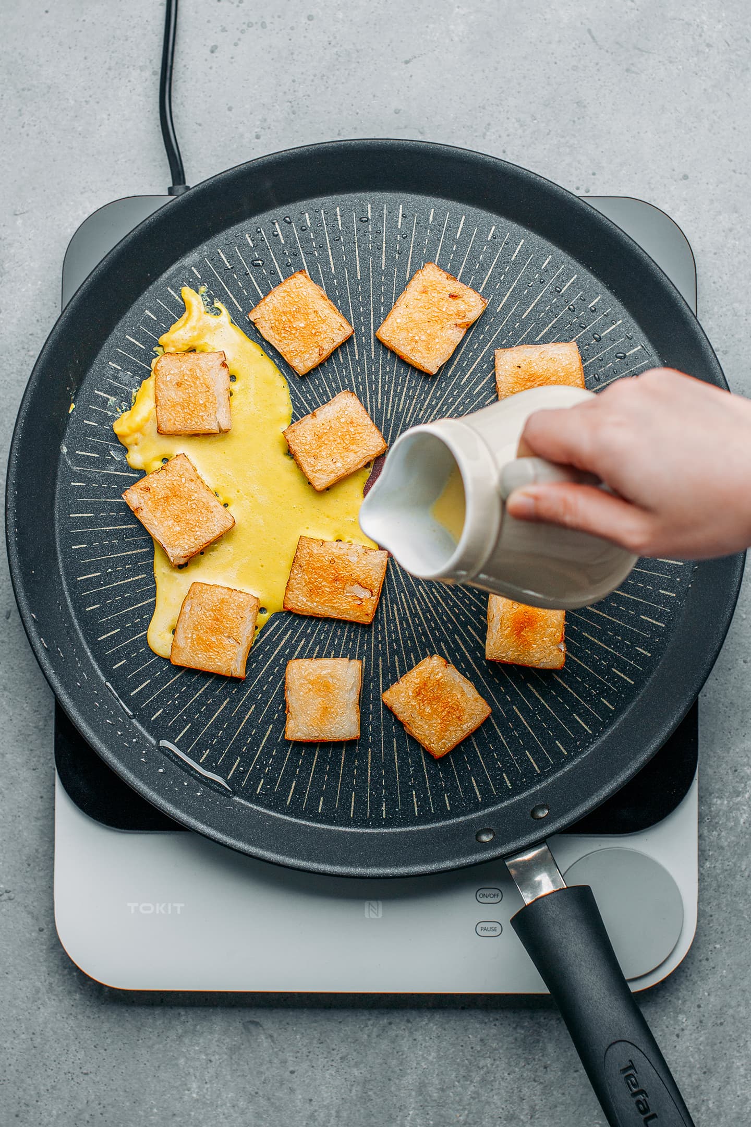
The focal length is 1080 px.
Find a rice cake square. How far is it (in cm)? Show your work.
Position in the image: (430, 318)
Edge pixels: (401, 357), (458, 282)
Apparent size = √((458 - 401)² + (357 - 282)²) = 94 px
Real size ≈ 4.1 cm
Depth = focal length · real size / apparent size = 1080 · 4.1 / 94 = 47.1 cm
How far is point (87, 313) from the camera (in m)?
0.469
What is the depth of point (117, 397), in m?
0.473
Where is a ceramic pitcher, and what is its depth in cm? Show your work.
Position in the image: (485, 513)
Edge pixels: (391, 450), (614, 587)
Apparent size = √((614 - 391)² + (587 - 450)²) = 262 px
Real size ≈ 8.3 cm
Depth = focal length · real size / apparent size = 1080 · 8.3 / 262 = 34.2 cm
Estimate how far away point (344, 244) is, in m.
0.477
